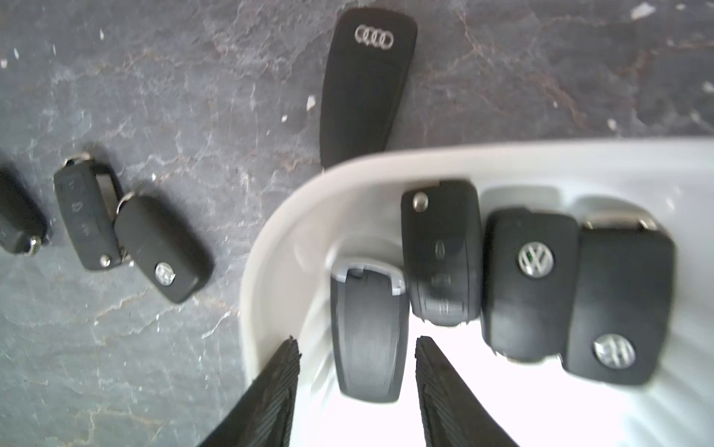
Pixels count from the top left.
Q: Do we move right or left to line up with the button key at (440, 252)? Answer in a sentence.
A: I'd say right.
Q: Is the long black Audi fob left or right of the gripper, and by how much? (Unit: centimeters) Answer in a sentence.
A: My estimate is 0.5 cm to the right.
Q: What left-right shift would put the TCP in line with the car key at (367, 333)? (Unit: centimeters) Tell me briefly.
A: About 0.5 cm to the right.
